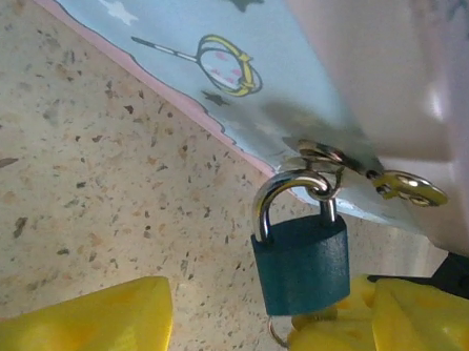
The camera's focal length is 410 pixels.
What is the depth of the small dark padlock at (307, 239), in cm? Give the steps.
True size: about 2.3 cm
Opposite edges: (253, 251), (346, 232)
Size in pixels = sqrt((346 - 253)^2 + (251 - 232)^2) = 95 px
Distance = focal length * true size / size in pixels = 410 * 2.3 / 95 = 9.9 cm
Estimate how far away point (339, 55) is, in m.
0.062
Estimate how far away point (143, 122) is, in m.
0.106
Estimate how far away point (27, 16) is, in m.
0.078
